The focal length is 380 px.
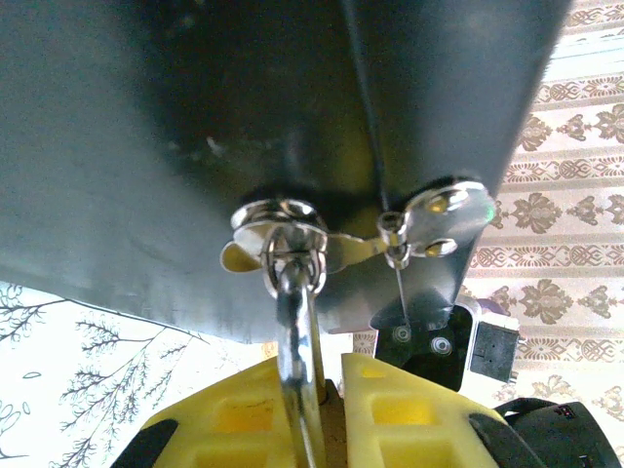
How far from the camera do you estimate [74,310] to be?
11.2 centimetres

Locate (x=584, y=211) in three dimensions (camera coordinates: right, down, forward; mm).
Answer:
(425, -37, 594)

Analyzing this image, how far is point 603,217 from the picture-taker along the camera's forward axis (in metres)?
0.585

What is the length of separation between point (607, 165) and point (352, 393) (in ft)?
2.339

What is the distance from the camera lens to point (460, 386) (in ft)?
0.542

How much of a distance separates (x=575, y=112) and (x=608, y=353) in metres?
0.385

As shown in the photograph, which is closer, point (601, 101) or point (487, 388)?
point (487, 388)

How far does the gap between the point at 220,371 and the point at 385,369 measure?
136 millimetres

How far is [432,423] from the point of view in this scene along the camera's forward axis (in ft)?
0.224

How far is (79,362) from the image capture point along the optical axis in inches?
4.45

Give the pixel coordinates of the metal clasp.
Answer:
(278, 233)

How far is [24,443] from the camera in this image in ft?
0.317

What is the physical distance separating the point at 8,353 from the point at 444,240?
108 mm

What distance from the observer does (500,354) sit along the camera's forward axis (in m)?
0.166

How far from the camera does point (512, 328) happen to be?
173 millimetres

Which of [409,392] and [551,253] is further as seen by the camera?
[551,253]

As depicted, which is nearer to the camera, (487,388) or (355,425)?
(355,425)

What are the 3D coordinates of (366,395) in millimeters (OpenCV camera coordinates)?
(9, 30, 71)
